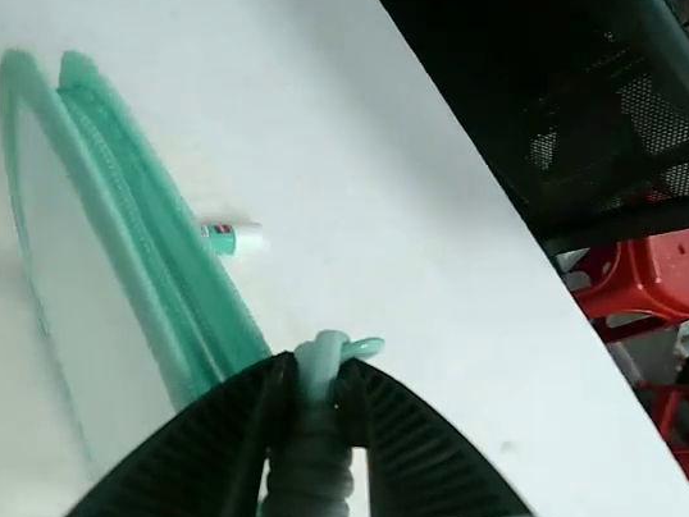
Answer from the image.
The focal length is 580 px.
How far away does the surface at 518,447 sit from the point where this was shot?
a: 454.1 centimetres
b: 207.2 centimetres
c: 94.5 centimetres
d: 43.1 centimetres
d
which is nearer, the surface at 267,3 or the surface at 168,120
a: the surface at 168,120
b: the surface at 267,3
a
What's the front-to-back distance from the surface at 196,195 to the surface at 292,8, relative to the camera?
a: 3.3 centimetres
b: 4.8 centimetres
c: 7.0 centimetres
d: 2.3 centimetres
c
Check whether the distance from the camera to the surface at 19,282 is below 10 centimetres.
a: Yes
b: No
b
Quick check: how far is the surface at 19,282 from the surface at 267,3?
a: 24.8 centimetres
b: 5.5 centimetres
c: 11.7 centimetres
a
